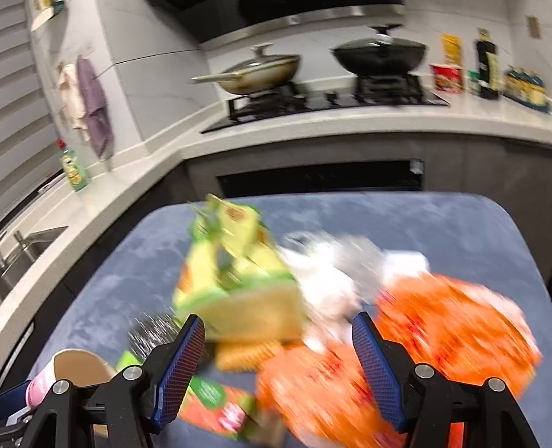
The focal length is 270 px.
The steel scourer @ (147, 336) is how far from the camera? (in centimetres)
20.5 centimetres
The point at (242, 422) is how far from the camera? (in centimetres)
15.1 centimetres
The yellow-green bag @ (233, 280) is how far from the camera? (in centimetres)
17.6 centimetres
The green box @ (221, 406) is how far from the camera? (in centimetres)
16.4 centimetres
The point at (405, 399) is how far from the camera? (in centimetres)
5.5 centimetres
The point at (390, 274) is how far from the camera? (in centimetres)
23.9 centimetres
